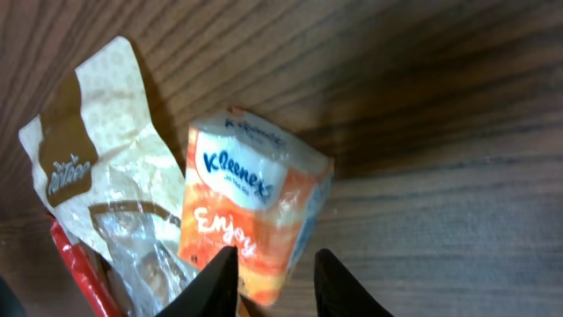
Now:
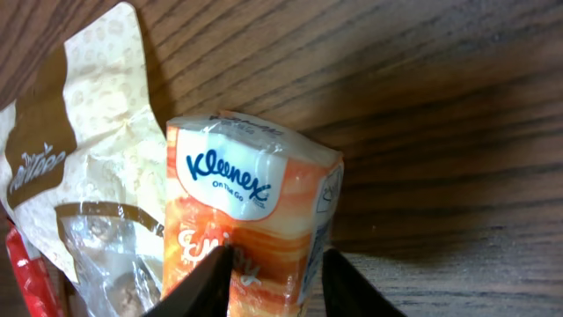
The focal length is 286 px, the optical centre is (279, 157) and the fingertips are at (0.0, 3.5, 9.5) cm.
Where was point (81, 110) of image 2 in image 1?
[98, 128]
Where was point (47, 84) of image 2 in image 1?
[66, 106]
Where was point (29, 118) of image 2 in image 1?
[55, 133]
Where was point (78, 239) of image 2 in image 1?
[110, 230]
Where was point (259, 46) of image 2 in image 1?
[241, 67]
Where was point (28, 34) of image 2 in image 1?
[42, 60]
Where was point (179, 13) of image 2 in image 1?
[167, 46]
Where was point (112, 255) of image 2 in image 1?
[137, 240]
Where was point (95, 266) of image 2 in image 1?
[125, 249]
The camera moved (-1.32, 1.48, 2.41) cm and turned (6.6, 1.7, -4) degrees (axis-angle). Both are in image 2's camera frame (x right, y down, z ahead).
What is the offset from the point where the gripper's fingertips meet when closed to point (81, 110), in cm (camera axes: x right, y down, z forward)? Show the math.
In image 1: (98, 128)
Lens distortion: small
With the camera's turn undone = (98, 128) rotated by (-6.6, -1.7, 4) degrees = (89, 148)
Parallax in y = 148 - 110 = 38 px
Pixels from centre = 148 - 157 = -9 px
Depth = (focal length · move down - pixels from centre · move ahead) / parallax = (286 · 1.48 - (-9) · 2.41) / 38 = (423.28 - (-21.69)) / 38 = 444.97 / 38 = 11.7 cm
Right of the camera = (x - centre x) · depth / focal length = (81 - 279) · 11.7 / 286 = -8.1 cm
Down from the camera = (y - centre y) · depth / focal length = (110 - 157) · 11.7 / 286 = -1.9 cm
Offset = (right, down, depth) - fingertips = (-8.1, -1.9, 11.7) - (0.0, 3.5, 9.5) = (-8.1, -5.4, 2.2) cm
Would the fingertips close on that exact spot? no
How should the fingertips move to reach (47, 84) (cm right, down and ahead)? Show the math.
In image 1: (66, 106)
Lens distortion: small
With the camera's turn undone = (66, 106) rotated by (-6.6, -1.7, 4) degrees = (59, 124)
Parallax in y = 124 - 84 = 40 px
Pixels from centre = 124 - 157 = -33 px
Depth = (focal length · move down - pixels from centre · move ahead) / parallax = (286 · 1.48 - (-33) · 2.41) / 40 = (423.28 - (-79.53)) / 40 = 502.81 / 40 = 12.6 cm
Right of the camera ≈ -10.4 cm
Down from the camera ≈ -3.2 cm
Offset = (right, down, depth) - fingertips = (-10.4, -3.2, 12.6) - (0.0, 3.5, 9.5) = (-10.4, -6.7, 3.1) cm
Would the fingertips close on that exact spot? no
